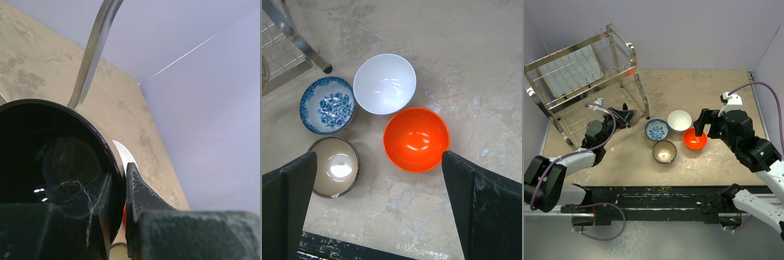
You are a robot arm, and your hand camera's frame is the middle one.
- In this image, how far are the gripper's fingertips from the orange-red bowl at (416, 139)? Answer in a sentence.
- Measured at the fingertips, my distance to the orange-red bowl at (416, 139) is 10.2 inches.
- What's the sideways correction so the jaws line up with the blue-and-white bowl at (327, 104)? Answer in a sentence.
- I need to move sideways to line up with the blue-and-white bowl at (327, 104), and the move is 4.5 inches to the left.
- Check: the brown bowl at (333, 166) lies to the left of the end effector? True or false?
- true
